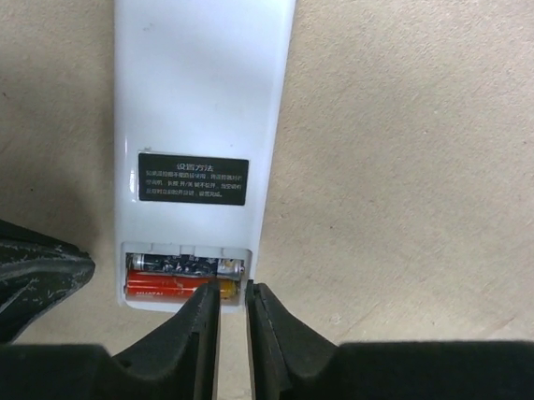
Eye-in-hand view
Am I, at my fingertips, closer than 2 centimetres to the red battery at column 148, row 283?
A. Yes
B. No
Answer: B.
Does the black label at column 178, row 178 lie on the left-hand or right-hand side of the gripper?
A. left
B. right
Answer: A.
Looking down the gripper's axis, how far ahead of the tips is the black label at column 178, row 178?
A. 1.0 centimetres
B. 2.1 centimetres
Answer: B.
